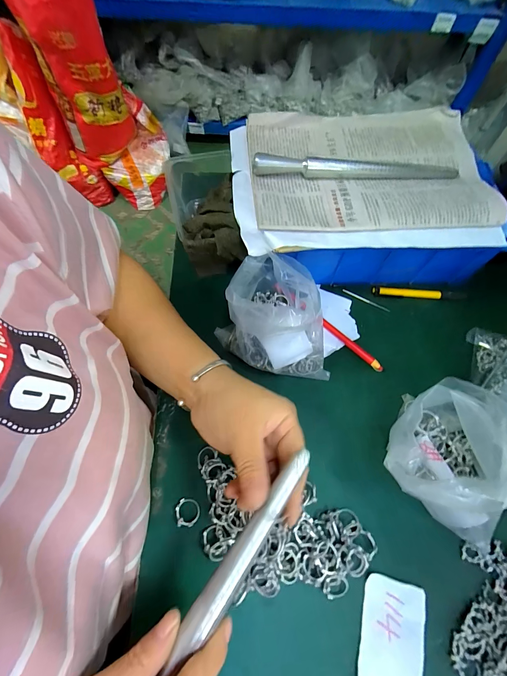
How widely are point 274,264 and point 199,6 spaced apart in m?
1.686

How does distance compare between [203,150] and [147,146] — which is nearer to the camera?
[147,146]

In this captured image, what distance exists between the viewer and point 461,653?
0.233m

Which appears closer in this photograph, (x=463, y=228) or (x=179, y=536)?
(x=179, y=536)

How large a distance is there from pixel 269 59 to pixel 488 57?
936mm

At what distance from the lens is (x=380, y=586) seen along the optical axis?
0.250 metres

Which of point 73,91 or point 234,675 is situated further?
point 73,91

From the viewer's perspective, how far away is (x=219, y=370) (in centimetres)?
24.0

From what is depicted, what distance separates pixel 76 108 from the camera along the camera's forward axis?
1190 mm

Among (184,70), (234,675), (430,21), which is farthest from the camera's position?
(184,70)

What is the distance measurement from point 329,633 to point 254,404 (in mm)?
206

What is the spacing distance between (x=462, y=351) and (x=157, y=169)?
1.548m

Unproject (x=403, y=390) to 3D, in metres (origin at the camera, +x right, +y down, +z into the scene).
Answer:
(0.173, 0.061, 0.326)

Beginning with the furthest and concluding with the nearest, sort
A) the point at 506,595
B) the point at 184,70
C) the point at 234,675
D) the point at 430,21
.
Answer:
the point at 184,70 → the point at 430,21 → the point at 506,595 → the point at 234,675

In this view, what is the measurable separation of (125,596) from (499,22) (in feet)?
6.279

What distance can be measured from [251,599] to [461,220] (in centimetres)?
42.3

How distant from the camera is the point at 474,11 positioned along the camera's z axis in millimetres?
1059

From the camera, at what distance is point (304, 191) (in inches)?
12.66

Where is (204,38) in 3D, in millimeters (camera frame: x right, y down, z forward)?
(-240, -1455, 1377)

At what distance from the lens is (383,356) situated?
1.130ft

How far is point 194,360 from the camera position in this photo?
0.816ft

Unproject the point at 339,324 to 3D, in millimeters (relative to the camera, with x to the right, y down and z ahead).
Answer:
(111, -17, 365)

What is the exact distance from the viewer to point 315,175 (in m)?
0.327
